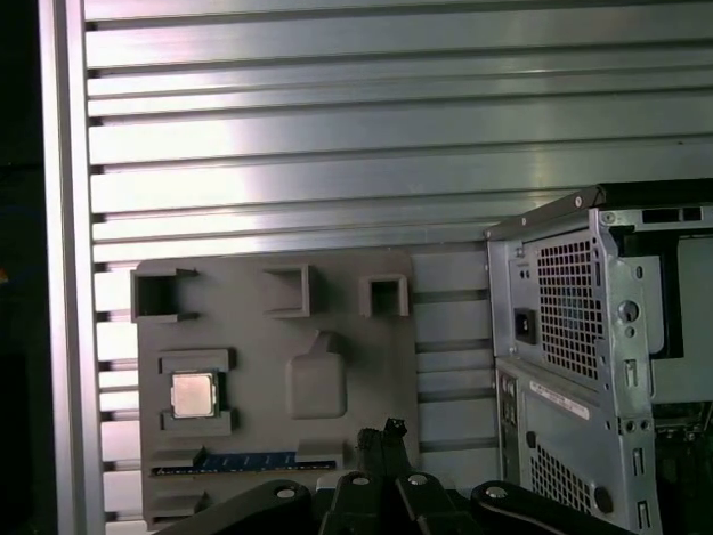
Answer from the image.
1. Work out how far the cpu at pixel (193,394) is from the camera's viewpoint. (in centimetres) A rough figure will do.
34cm
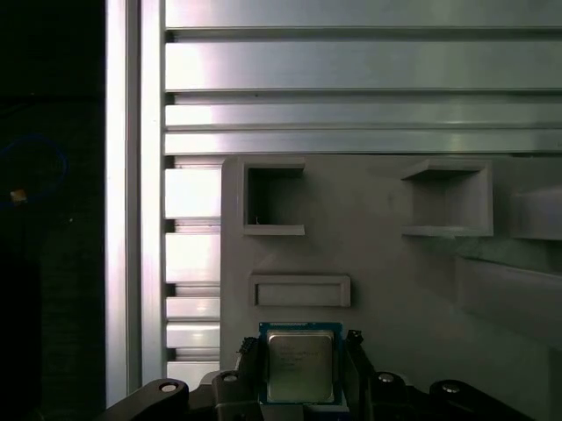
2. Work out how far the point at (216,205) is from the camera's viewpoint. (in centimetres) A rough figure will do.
22cm
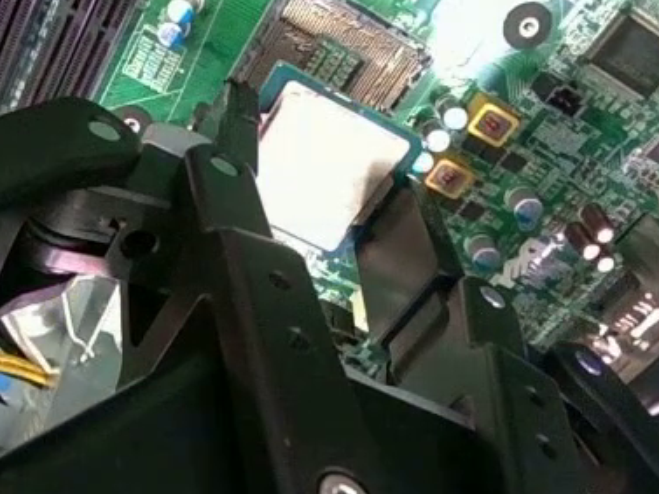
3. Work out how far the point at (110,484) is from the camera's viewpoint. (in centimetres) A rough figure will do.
6cm
